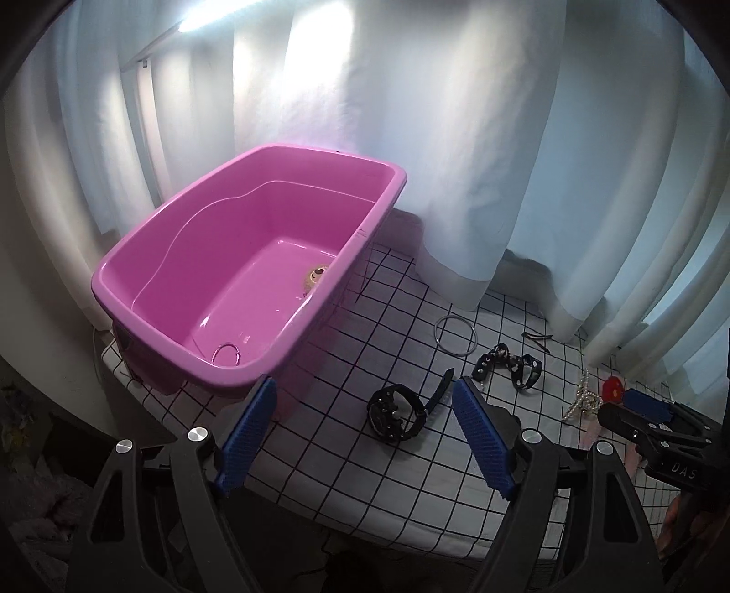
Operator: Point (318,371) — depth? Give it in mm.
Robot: 362 mm
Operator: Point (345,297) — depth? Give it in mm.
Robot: 326 mm
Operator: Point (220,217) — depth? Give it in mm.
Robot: 365 mm
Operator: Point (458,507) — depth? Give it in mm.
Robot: 259 mm
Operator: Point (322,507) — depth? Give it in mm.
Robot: 254 mm
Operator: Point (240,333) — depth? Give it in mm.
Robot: 382 mm
